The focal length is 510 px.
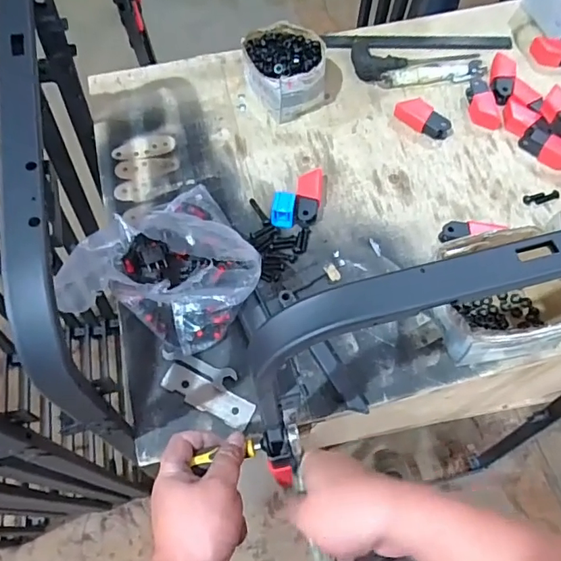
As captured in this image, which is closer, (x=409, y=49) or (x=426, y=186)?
(x=426, y=186)

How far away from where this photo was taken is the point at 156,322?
2.071 ft

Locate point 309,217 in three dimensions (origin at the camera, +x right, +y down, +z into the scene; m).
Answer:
(0.040, -0.089, 0.711)

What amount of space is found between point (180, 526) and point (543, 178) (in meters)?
0.697

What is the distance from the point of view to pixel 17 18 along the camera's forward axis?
0.457m

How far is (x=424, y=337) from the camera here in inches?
25.57

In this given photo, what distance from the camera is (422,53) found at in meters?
0.919

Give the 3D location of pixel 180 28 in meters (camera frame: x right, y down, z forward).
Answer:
(-0.417, -1.049, 2.109)

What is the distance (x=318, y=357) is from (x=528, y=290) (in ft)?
0.973

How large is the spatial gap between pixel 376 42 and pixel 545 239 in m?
0.677

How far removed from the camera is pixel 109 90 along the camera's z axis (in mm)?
832

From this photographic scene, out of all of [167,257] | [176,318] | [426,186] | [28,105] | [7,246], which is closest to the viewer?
[7,246]

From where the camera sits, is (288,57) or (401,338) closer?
(401,338)

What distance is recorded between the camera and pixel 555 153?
759 millimetres

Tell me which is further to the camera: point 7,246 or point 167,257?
point 167,257

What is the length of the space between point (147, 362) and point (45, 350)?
0.300 metres

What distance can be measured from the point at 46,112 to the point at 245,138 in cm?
29.6

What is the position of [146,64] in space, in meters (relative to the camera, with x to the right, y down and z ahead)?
(-0.230, -0.370, 0.869)

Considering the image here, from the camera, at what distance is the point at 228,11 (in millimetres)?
2167

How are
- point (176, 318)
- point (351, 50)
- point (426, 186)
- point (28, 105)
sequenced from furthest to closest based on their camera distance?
point (351, 50)
point (426, 186)
point (176, 318)
point (28, 105)

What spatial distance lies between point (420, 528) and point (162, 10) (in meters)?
2.194

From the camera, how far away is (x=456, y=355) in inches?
23.91

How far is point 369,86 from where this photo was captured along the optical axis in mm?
850
